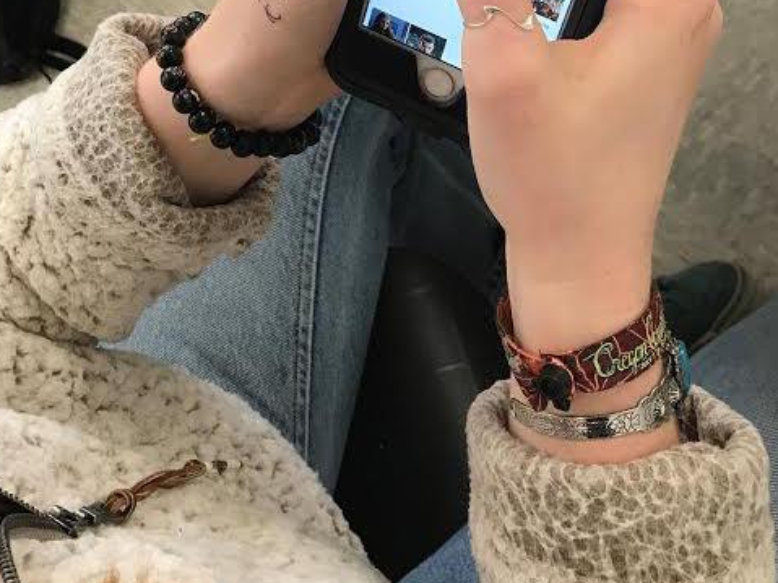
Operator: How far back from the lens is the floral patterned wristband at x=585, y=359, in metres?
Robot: around 0.498 m
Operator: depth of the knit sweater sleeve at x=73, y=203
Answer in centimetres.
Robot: around 56.8 cm
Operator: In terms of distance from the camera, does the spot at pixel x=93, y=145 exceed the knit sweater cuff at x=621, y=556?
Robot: yes
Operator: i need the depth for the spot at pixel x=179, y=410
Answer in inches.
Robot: around 23.6 in
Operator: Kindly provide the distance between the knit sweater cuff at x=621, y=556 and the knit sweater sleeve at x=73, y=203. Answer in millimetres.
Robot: around 217 mm
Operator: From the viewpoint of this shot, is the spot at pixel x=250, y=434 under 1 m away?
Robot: yes
